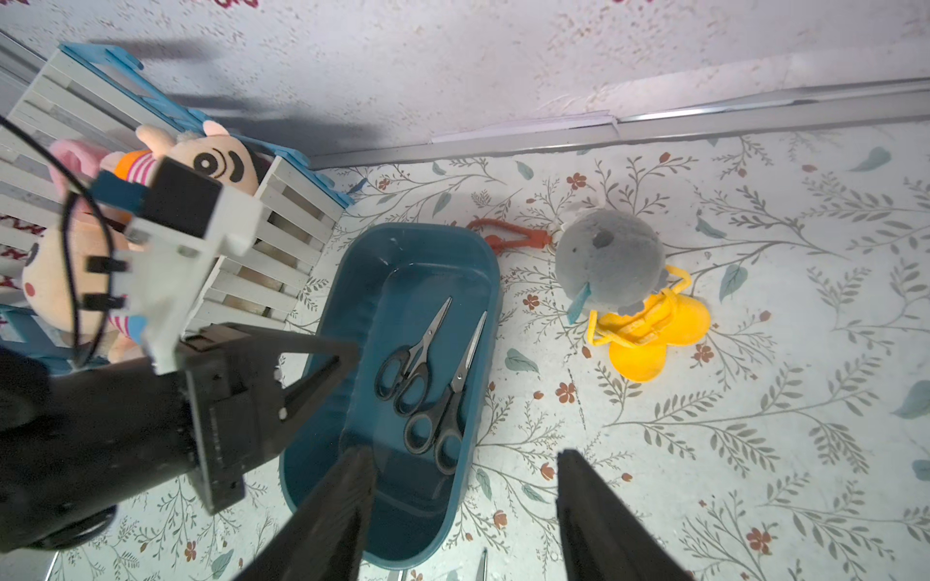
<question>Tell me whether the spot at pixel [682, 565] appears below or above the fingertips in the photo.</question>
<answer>below</answer>
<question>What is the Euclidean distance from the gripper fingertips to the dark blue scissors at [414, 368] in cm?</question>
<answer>roughly 24.2 centimeters</answer>
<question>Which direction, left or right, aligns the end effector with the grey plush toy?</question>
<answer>right</answer>
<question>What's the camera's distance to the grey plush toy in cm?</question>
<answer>roughly 22.7 centimeters</answer>
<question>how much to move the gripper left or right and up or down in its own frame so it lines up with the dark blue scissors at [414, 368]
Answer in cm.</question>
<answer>left 4.9 centimeters, then down 13.0 centimeters</answer>
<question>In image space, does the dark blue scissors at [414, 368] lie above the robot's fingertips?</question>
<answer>yes</answer>
